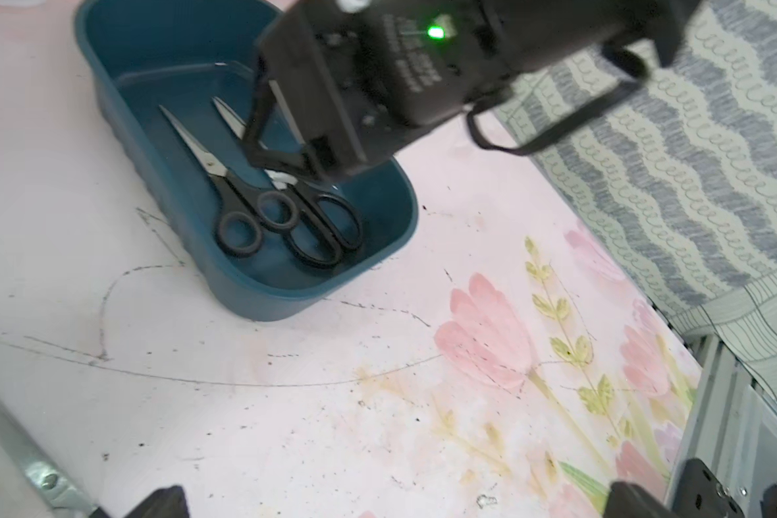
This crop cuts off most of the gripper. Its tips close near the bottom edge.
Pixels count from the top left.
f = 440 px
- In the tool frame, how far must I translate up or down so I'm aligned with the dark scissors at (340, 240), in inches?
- down: 2.3 in
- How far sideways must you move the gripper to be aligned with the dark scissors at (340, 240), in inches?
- left: 1.7 in
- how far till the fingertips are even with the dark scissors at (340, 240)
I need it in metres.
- 0.264 m
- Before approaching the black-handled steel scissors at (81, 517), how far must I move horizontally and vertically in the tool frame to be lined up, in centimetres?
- left: 15.5 cm, then down: 11.6 cm
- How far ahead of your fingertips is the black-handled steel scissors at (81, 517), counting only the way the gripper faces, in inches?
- 3.1 in
